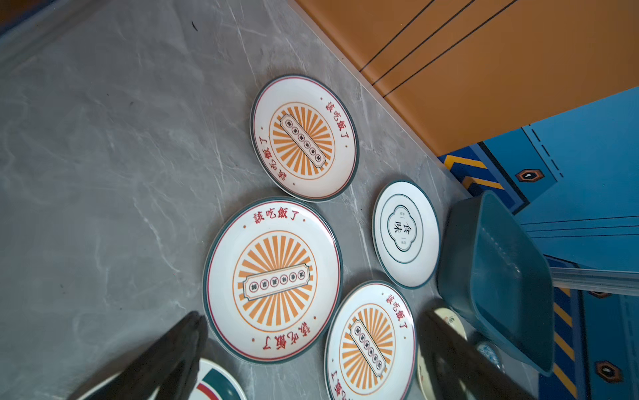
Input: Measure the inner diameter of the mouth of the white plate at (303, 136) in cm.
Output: Around 16.2 cm
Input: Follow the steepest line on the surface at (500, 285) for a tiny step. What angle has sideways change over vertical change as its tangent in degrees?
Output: Around 89°
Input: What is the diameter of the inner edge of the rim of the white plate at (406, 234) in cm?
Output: Around 15.8 cm
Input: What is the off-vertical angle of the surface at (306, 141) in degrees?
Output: Around 89°
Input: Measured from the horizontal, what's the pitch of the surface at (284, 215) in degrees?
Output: Around 21°
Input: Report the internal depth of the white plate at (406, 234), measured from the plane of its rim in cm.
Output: Around 1.2 cm
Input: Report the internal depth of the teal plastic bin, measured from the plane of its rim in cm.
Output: Around 6.6 cm
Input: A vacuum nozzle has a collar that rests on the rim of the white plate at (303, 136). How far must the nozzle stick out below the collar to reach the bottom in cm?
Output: Around 1.1 cm
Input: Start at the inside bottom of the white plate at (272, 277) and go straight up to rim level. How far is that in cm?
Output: Around 1.3 cm
